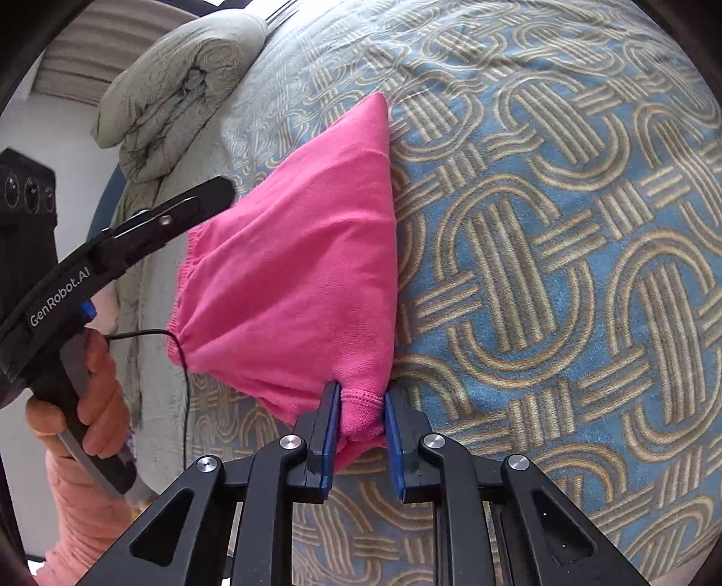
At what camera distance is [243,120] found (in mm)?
324

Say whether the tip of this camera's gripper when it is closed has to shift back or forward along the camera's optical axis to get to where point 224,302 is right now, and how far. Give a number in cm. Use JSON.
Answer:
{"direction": "forward", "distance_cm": 3.7}

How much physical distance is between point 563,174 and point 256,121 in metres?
0.360

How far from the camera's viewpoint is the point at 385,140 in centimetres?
13.0

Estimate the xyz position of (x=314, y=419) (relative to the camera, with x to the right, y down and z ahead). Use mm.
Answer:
(-17, 37, 93)

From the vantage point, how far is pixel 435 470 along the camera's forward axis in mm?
70

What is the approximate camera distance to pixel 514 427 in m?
0.088

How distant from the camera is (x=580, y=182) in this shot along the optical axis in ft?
0.262

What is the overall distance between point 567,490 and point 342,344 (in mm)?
113

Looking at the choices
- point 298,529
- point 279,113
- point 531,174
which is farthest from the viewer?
point 279,113

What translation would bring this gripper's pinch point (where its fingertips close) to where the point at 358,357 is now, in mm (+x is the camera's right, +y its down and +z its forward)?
(-3, -20, -17)

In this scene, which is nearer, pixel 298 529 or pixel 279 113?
pixel 298 529

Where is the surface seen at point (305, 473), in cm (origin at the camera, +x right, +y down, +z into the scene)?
(-1.6, 4.6, 7.0)

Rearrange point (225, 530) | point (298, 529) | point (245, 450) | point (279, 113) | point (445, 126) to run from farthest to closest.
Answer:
1. point (279, 113)
2. point (245, 450)
3. point (298, 529)
4. point (445, 126)
5. point (225, 530)

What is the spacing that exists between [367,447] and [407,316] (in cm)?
6.0

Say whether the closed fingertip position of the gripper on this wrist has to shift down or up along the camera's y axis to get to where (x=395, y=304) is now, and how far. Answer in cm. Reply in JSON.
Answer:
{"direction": "up", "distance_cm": 4.1}

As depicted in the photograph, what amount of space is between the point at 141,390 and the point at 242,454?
0.520m

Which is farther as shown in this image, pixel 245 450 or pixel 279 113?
pixel 279 113

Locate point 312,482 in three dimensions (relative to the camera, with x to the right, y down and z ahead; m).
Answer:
(-0.014, 0.046, 0.066)

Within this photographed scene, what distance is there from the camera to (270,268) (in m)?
0.143

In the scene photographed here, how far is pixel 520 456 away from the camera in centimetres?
6.6

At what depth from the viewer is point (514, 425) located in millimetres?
89

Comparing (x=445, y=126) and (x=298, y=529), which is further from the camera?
(x=298, y=529)

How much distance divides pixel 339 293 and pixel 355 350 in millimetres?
25

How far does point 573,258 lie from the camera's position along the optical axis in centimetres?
8.2

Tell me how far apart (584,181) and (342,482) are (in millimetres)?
188

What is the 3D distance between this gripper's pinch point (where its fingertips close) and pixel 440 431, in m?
0.041
